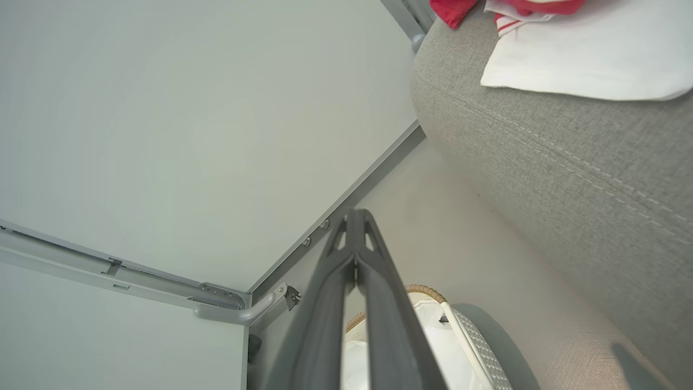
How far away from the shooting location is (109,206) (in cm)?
65.0

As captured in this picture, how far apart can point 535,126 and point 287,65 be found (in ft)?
1.670

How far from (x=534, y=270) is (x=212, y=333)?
0.818 meters

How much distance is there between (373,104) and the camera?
25.77 inches

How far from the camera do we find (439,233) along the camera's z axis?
1.924ft

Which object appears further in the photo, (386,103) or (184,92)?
(386,103)

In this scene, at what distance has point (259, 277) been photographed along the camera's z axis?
0.930 m

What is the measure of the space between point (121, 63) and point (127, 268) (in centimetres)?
58.6

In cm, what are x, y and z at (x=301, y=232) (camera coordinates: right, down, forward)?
(-14.1, 12.2, 84.9)

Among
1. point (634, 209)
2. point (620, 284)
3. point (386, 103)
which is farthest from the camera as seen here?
point (386, 103)

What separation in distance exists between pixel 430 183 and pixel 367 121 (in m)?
0.223

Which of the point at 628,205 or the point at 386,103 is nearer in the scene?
the point at 628,205

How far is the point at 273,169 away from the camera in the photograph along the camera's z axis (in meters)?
0.698

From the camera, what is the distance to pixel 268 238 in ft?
2.733

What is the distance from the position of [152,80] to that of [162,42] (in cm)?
7.8

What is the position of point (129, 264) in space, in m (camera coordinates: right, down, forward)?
(-0.639, 0.208, 0.765)

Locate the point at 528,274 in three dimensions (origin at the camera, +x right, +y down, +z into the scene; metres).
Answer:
(0.299, 0.132, 0.431)

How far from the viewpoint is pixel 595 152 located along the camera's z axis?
0.152m

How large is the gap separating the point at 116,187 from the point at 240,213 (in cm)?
29.3

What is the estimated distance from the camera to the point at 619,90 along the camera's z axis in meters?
0.141

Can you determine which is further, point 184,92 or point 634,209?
point 184,92

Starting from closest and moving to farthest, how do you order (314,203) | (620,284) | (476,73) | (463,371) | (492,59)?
(620,284) → (492,59) → (476,73) → (463,371) → (314,203)

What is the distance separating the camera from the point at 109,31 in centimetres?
45.9
